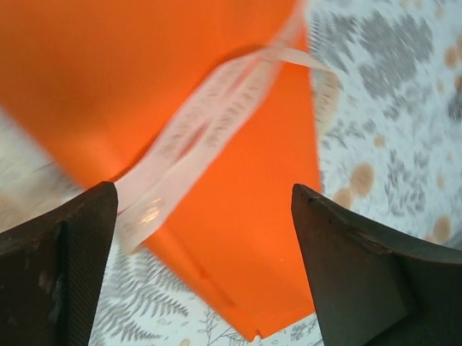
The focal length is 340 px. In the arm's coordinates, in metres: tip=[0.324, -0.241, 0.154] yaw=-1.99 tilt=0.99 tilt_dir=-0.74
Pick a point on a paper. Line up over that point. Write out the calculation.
Paper: at (144, 53)
Spot straight below the gripper: (147, 180)
Gap right in the image ≈ -0.006 m
Gap up in the image ≈ 0.084 m
Image right, in the arm's axes = (cos(yaw), sin(yaw)) = (cos(-1.99), sin(-1.99)) = (-0.407, -0.913)
Image up, in the arm's axes = (-sin(yaw), cos(yaw)) = (0.913, -0.407)
Move = gap right · image right + gap up · image up = -0.006 · (-0.407, -0.913) + 0.084 · (0.913, -0.407) = (0.079, -0.029) m
New position = tip + move = (0.324, -0.241) + (0.079, -0.029) = (0.403, -0.270) m
Length of the move = √(0.079² + (-0.029)²) = 0.084 m
Already lined up (within 0.02 m)? 0.084 ≥ 0.02, so no
